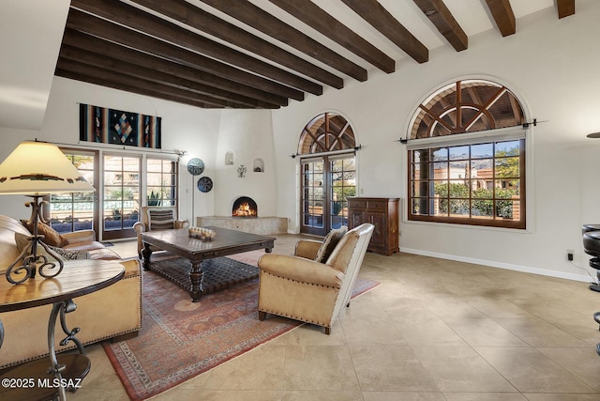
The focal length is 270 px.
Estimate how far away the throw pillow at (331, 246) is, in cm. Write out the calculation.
Edge pixels: (343, 225), (317, 262)
True size: about 39.8 cm
Size in the image = sqrt((343 - 317)^2 + (262 - 225)^2) = 45 px
Depth = focal length * true size / size in the image = 270 * 39.8 / 45 = 238.8 cm
